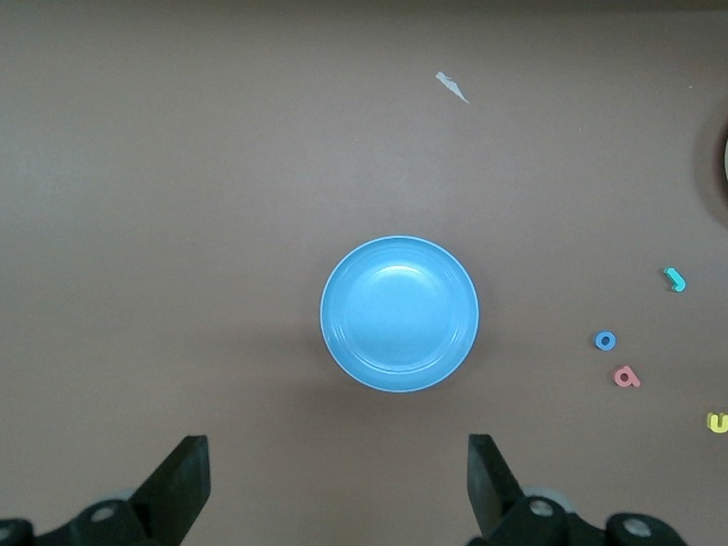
- lateral gap from the fingertips to the blue plate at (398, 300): right by 1.9 inches
- remaining end effector advance to the blue plate: 15.8 inches
